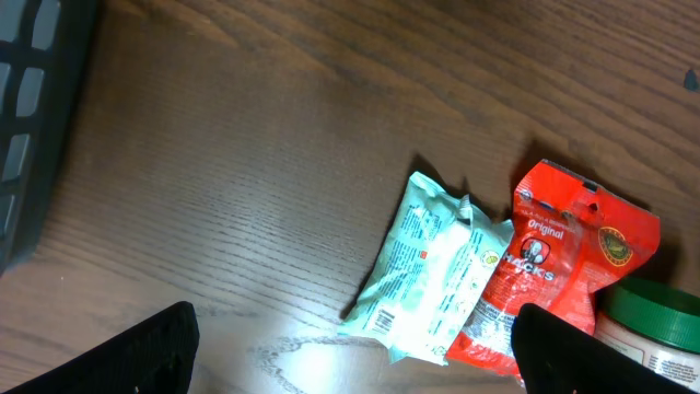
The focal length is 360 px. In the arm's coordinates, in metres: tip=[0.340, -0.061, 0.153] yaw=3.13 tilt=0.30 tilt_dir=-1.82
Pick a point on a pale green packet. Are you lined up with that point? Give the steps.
Pale green packet: pixel (445, 245)
Going straight down, the gripper lands at: (334, 206)
Offset right in the picture: about 0.073 m
Offset up in the picture: about -0.021 m
Picture right, in the arm's axes = (cos(yaw), sin(yaw)) = (cos(3.13), sin(3.13)) = (-1.000, 0.012)
Picture up, in the arm's axes = (-sin(yaw), cos(yaw)) = (-0.012, -1.000)
Move = offset right * picture right + offset up * picture up = 0.073 * (-1.000, 0.012) + (-0.021) * (-0.012, -1.000) = (-0.073, 0.022) m
Target = tip + move = (0.340, -0.061) + (-0.073, 0.022) = (0.267, -0.039) m
Length of the move = sqrt((-0.073)^2 + 0.022^2) = 0.076 m
Lined up (within 0.02 m)? 0.076 >= 0.02, so no
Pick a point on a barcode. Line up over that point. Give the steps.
Barcode: pixel (385, 317)
Going straight down, the gripper lands at: (334, 206)
Offset right in the picture: about 0.036 m
Offset up in the picture: about -0.076 m
Picture right, in the arm's axes = (cos(yaw), sin(yaw)) = (cos(3.13), sin(3.13)) = (-1.000, 0.012)
Picture up, in the arm's axes = (-sin(yaw), cos(yaw)) = (-0.012, -1.000)
Move = offset right * picture right + offset up * picture up = 0.036 * (-1.000, 0.012) + (-0.076) * (-0.012, -1.000) = (-0.035, 0.076) m
Target = tip + move = (0.340, -0.061) + (-0.035, 0.076) = (0.305, 0.015) m
Length of the move = sqrt((-0.035)^2 + 0.076^2) = 0.084 m
Lined up before moving (within 0.02 m)? 0.084 >= 0.02, so no
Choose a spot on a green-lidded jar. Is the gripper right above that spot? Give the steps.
Green-lidded jar: pixel (648, 324)
Going straight down, the gripper lands at: (334, 206)
Offset right in the picture: about 0.202 m
Offset up in the picture: about -0.067 m
Picture right, in the arm's axes = (cos(yaw), sin(yaw)) = (cos(3.13), sin(3.13)) = (-1.000, 0.012)
Picture up, in the arm's axes = (-sin(yaw), cos(yaw)) = (-0.012, -1.000)
Move = offset right * picture right + offset up * picture up = 0.202 * (-1.000, 0.012) + (-0.067) * (-0.012, -1.000) = (-0.201, 0.069) m
Target = tip + move = (0.340, -0.061) + (-0.201, 0.069) = (0.139, 0.008) m
Length of the move = sqrt((-0.201)^2 + 0.069^2) = 0.213 m
Lined up (within 0.02 m)? 0.213 >= 0.02, so no
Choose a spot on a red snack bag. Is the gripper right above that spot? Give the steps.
Red snack bag: pixel (586, 236)
Going straight down, the gripper lands at: (334, 206)
Offset right in the picture: about 0.168 m
Offset up in the picture: about -0.014 m
Picture right, in the arm's axes = (cos(yaw), sin(yaw)) = (cos(3.13), sin(3.13)) = (-1.000, 0.012)
Picture up, in the arm's axes = (-sin(yaw), cos(yaw)) = (-0.012, -1.000)
Move = offset right * picture right + offset up * picture up = 0.168 * (-1.000, 0.012) + (-0.014) * (-0.012, -1.000) = (-0.168, 0.016) m
Target = tip + move = (0.340, -0.061) + (-0.168, 0.016) = (0.172, -0.045) m
Length of the move = sqrt((-0.168)^2 + 0.016^2) = 0.169 m
Lined up (within 0.02 m)? 0.169 >= 0.02, so no
